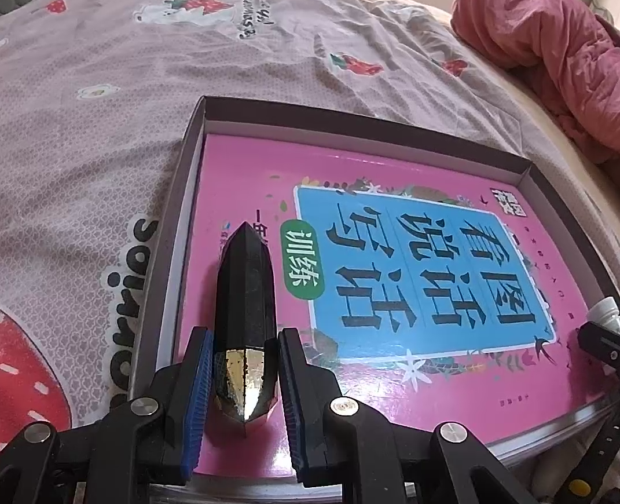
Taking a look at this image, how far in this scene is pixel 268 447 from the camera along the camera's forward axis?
118 mm

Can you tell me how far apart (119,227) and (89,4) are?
49.8 centimetres

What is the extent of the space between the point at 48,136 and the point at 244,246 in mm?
168

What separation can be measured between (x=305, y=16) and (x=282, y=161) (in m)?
0.426

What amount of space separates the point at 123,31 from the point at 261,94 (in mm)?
223

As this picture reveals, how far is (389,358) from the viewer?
15.6 centimetres

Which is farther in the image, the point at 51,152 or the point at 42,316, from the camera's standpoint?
the point at 51,152

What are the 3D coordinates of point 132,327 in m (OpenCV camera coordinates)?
(-0.075, 0.033, 0.137)

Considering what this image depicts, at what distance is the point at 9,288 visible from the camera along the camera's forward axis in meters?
0.123

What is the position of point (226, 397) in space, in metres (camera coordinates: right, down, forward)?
(-0.027, 0.049, 0.110)

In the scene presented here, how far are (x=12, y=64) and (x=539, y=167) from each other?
25.08 inches

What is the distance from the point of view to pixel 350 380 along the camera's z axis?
145 mm

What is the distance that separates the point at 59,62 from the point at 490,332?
428mm

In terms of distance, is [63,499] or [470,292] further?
[470,292]

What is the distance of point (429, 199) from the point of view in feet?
0.814

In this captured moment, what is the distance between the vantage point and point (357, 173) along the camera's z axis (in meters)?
0.245

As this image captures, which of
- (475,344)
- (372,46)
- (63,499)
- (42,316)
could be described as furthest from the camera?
(372,46)

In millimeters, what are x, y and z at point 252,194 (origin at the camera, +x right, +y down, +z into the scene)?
(-33, -34, 205)

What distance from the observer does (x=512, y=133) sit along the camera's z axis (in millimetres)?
433

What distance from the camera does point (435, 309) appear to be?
7.17 inches

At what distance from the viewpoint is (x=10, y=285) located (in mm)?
124

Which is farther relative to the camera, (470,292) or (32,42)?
(32,42)

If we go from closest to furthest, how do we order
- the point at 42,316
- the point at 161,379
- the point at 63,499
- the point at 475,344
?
the point at 63,499 < the point at 161,379 < the point at 42,316 < the point at 475,344
